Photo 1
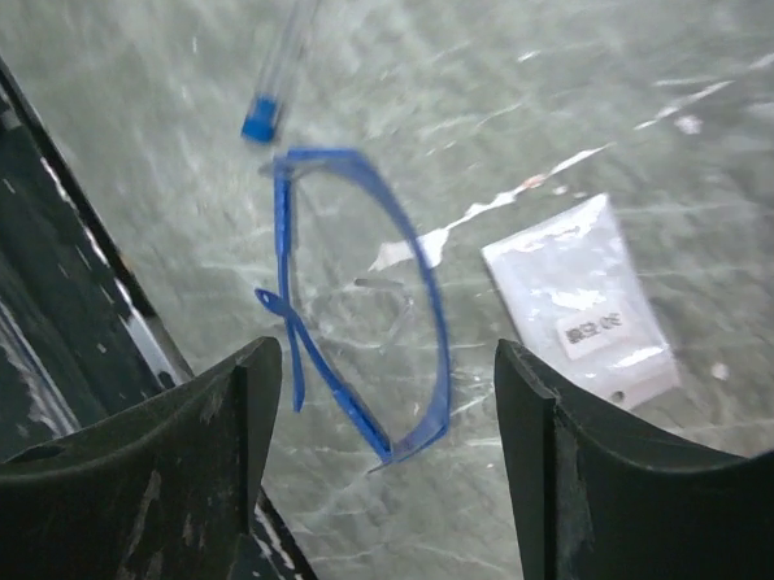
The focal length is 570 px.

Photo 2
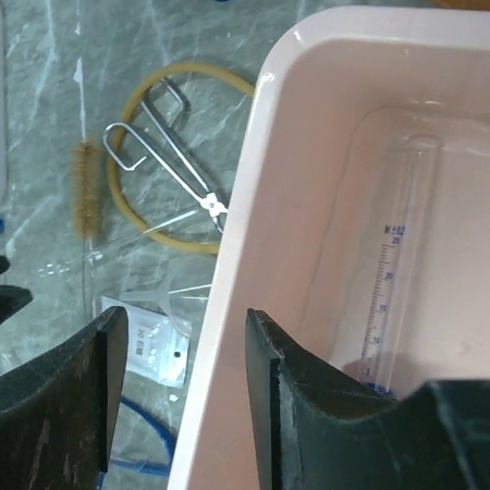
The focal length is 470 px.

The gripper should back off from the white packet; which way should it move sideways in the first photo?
left
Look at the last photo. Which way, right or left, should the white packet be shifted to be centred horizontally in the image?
right
